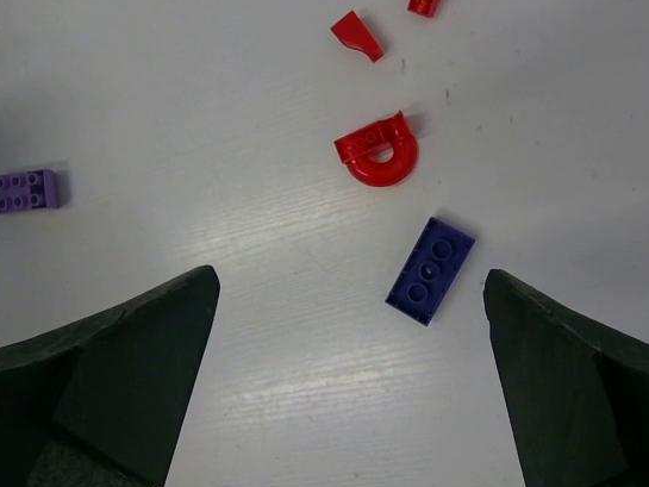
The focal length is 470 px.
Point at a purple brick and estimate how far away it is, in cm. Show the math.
Position in the image: (18, 191)
Edge pixels: (16, 173), (21, 211)
Span in the image = √((21 - 16)² + (211 - 173)²) = 38 px
Actual span ≈ 3.1 cm
Depth = focal length × actual span / span in the image = 470 × 3.1 / 38 = 38.3 cm
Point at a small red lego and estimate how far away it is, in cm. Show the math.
Position in the image: (349, 30)
Edge pixels: (341, 19), (376, 61)
Span in the image = √((376 - 341)² + (61 - 19)²) = 55 px
Actual span ≈ 3.5 cm
Depth = focal length × actual span / span in the image = 470 × 3.5 / 55 = 29.9 cm
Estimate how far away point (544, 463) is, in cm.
9.8
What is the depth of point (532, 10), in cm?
29.1
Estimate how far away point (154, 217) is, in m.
0.358
